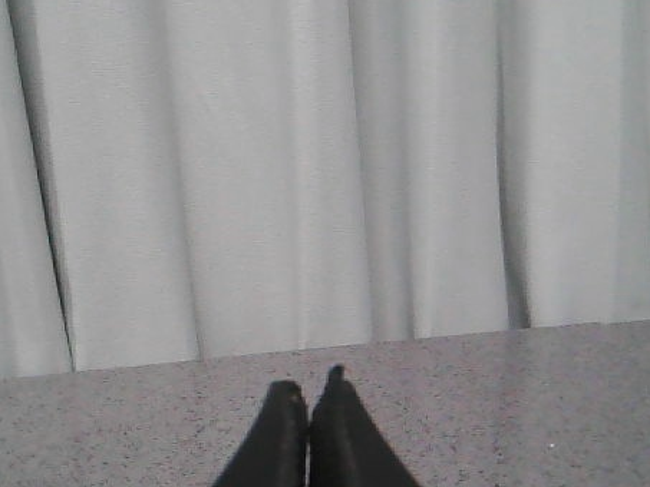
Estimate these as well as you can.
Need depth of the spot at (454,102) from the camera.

60.0 centimeters.

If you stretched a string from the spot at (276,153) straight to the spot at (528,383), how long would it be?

27.4 centimeters.

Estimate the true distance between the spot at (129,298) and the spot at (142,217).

7.0 centimeters.

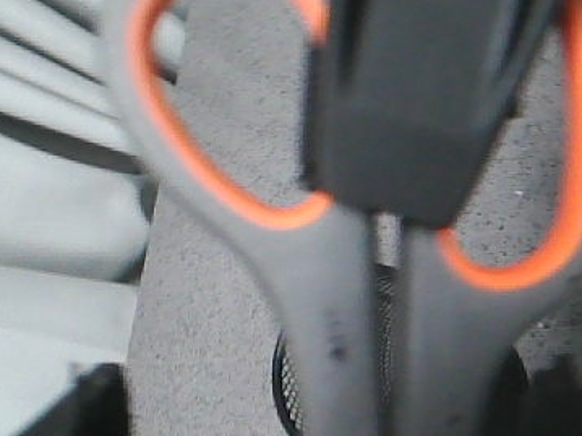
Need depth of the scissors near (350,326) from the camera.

10.3 centimeters.

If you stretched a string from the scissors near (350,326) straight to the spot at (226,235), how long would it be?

2.0 centimeters.

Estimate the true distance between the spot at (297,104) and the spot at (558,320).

26.6 centimeters.

